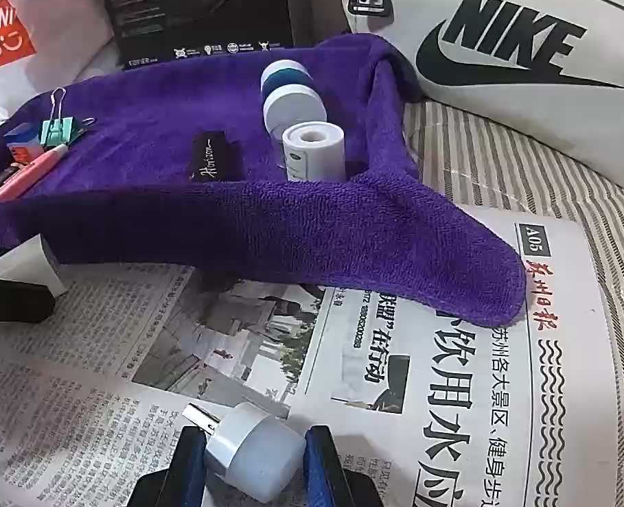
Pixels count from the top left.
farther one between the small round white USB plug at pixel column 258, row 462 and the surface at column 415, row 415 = the surface at column 415, row 415
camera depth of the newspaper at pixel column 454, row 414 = 12cm
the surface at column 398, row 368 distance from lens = 14cm
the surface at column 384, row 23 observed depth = 29cm
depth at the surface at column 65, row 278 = 19cm
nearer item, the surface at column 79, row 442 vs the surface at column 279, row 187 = the surface at column 79, row 442
